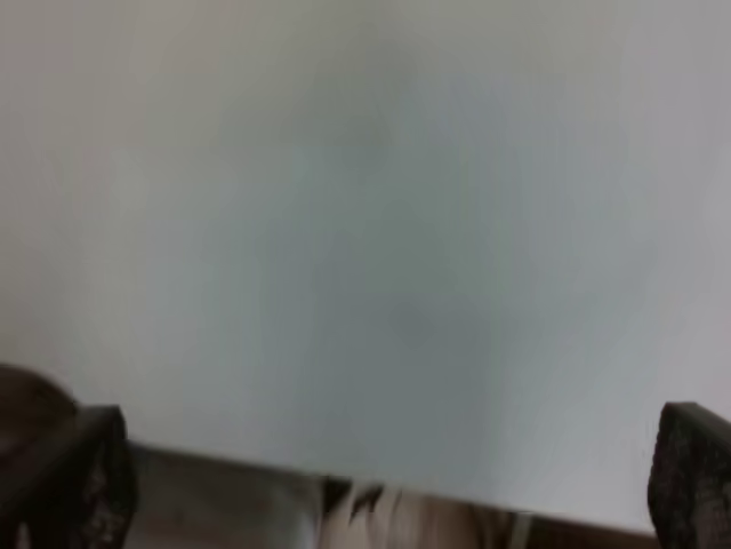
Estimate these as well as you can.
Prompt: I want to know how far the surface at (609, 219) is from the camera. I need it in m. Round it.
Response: 0.29m

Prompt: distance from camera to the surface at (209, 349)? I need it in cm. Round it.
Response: 30cm

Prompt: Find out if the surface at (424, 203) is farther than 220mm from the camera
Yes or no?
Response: Yes

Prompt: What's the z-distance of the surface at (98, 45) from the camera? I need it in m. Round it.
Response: 0.30m

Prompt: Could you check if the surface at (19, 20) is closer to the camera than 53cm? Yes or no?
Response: Yes

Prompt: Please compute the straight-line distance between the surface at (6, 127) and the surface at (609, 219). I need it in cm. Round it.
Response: 26cm

